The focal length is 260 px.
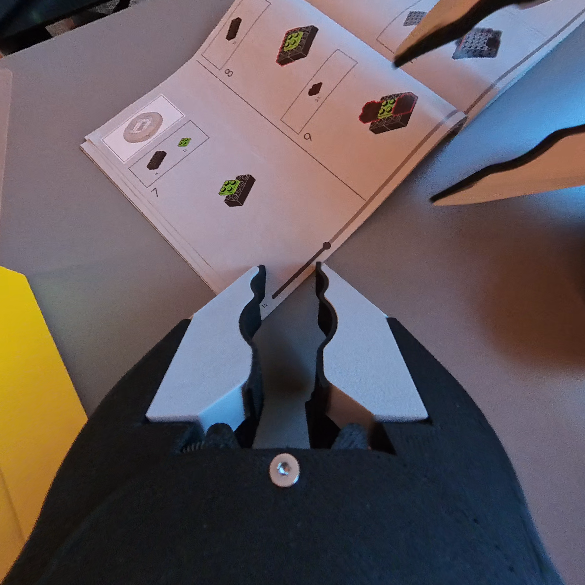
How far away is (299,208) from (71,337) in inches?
6.16

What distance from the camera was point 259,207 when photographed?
0.164 metres

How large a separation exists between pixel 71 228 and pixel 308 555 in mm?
209

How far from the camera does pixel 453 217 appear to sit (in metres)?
0.159

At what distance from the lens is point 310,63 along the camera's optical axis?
17.1 centimetres

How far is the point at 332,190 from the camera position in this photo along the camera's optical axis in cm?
16.3

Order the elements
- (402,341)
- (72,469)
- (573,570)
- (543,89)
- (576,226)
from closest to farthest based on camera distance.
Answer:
(72,469)
(402,341)
(573,570)
(576,226)
(543,89)

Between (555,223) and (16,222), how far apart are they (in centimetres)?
33.8

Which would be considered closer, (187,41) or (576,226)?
(576,226)

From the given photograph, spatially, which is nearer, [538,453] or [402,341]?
[402,341]

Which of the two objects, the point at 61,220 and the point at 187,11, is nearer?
the point at 61,220

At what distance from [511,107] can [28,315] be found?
32.5cm

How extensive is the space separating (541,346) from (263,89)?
0.232 m

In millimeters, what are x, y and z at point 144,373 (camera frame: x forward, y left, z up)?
(75, 43, -23)

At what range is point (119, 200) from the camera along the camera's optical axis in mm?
169

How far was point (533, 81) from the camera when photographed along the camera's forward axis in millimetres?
176

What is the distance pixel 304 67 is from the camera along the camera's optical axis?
6.74 inches

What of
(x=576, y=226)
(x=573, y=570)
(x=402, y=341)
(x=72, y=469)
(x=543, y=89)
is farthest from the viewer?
(x=543, y=89)

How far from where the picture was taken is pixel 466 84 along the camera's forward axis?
171 millimetres

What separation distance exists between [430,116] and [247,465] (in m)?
0.200

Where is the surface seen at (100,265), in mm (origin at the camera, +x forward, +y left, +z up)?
(160, 119, 17)

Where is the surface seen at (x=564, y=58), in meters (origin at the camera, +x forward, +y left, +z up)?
(0.179, -0.191, 0.164)

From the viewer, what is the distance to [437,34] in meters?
0.104
